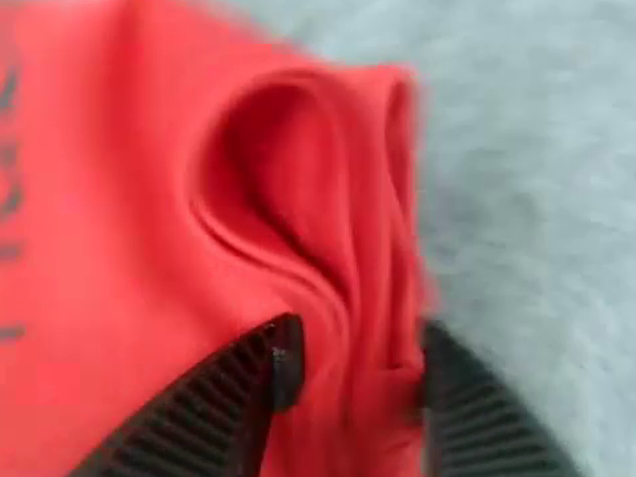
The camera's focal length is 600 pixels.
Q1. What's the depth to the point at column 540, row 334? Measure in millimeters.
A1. 157 millimeters

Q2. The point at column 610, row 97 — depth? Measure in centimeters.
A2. 16.2 centimeters

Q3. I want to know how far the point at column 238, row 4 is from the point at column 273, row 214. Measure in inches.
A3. 1.8 inches

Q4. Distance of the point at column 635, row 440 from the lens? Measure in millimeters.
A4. 169 millimeters

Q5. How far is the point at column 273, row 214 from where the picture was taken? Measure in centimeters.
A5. 12.6 centimeters

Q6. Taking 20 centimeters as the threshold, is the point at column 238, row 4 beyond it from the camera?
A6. No

